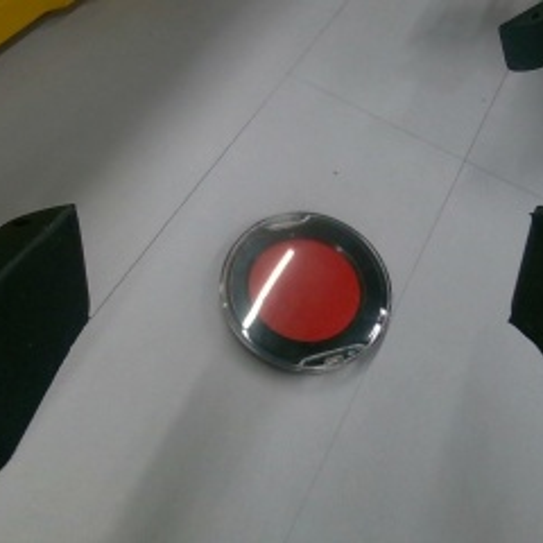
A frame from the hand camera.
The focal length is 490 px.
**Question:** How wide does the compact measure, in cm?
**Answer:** 6.2 centimeters wide.

